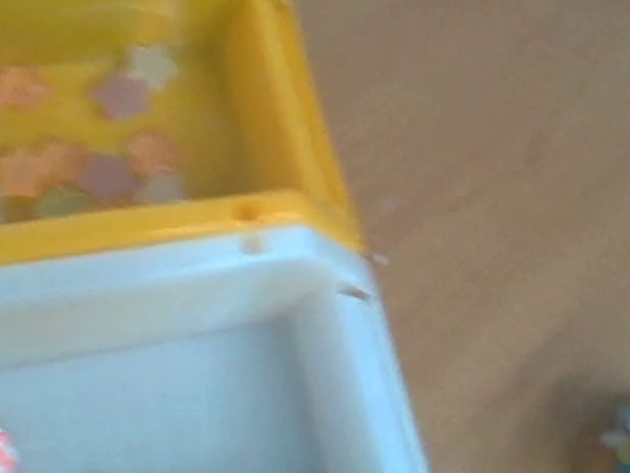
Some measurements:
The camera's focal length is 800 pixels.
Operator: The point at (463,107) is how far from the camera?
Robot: It's about 37.6 cm away.
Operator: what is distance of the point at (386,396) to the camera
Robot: The depth is 26.8 cm.
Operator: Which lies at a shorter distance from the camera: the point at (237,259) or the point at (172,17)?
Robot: The closer one is the point at (237,259).
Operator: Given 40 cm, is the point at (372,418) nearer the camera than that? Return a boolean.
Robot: True
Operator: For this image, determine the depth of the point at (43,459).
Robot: Its depth is about 25.8 cm.
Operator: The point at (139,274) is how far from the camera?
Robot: Around 21.8 cm.
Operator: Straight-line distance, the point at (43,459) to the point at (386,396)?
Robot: My estimate is 11.8 cm.
